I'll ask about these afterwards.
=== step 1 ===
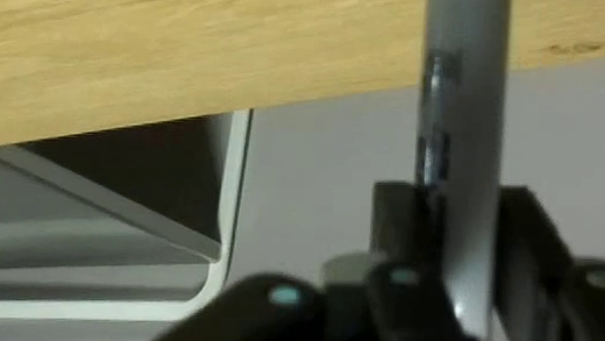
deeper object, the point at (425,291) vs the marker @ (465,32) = marker @ (465,32)
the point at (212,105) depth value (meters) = 0.515
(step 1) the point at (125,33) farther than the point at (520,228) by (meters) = 0.298
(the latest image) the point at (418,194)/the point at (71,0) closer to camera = point at (418,194)
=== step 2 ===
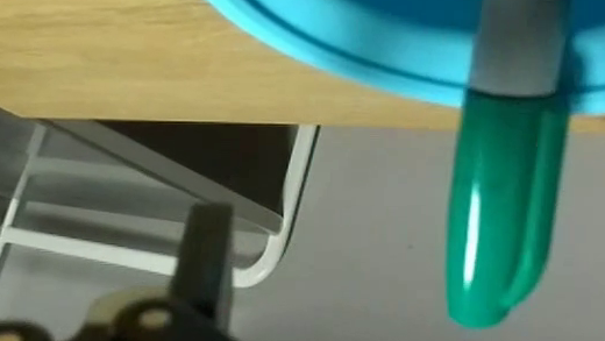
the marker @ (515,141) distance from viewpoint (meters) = 0.157
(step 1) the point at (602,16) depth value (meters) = 0.386
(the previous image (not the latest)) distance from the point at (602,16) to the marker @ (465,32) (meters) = 0.258
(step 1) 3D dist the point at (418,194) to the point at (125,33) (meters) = 0.322
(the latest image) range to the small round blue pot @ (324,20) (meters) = 0.178
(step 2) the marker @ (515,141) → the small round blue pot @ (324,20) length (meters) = 0.048
